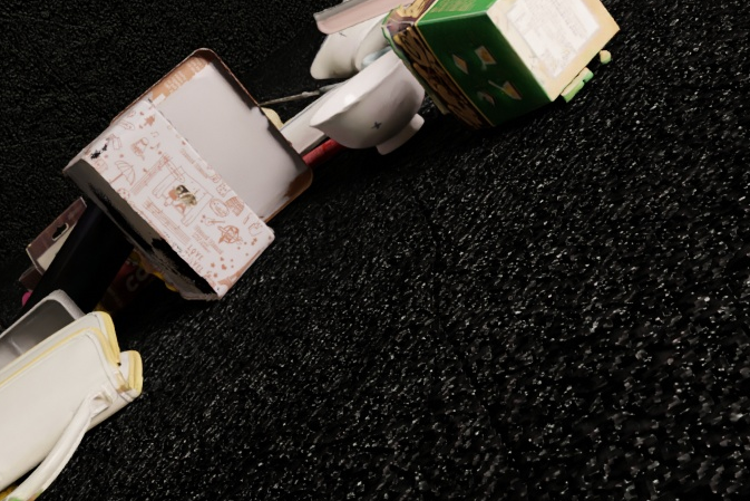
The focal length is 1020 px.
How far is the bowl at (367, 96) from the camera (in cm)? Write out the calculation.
Edges: (313, 127), (402, 61)
Actual size ~ 10.0 cm
Size in pixels = sqrt((402 - 313)**2 + (127 - 61)**2) = 111 px
Distance = focal length * actual size / size in pixels = 1020 * 10.0 / 111 = 91.9 cm
